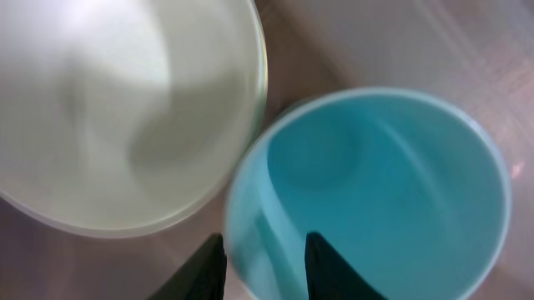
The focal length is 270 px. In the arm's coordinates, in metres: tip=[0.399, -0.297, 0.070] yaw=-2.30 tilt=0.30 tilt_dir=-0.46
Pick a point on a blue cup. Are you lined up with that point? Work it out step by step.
Blue cup: pixel (373, 170)
Where the gripper would land: (277, 184)
Offset right in the picture ≈ 0.050 m
Offset up in the picture ≈ 0.018 m
Picture right, in the arm's axes = (cos(yaw), sin(yaw)) = (cos(-2.30), sin(-2.30)) = (-0.666, -0.746)
Picture up, in the arm's axes = (-sin(yaw), cos(yaw)) = (0.746, -0.666)
Move = offset right × picture right + offset up × picture up = 0.050 × (-0.666, -0.746) + 0.018 × (0.746, -0.666) = (-0.020, -0.049) m
Goal = tip + move = (0.399, -0.297) + (-0.020, -0.049) = (0.379, -0.346) m
Distance to move = √((-0.020)² + (-0.049)²) = 0.053 m
Lined up (within 0.02 m)? 0.053 ≥ 0.02, so no
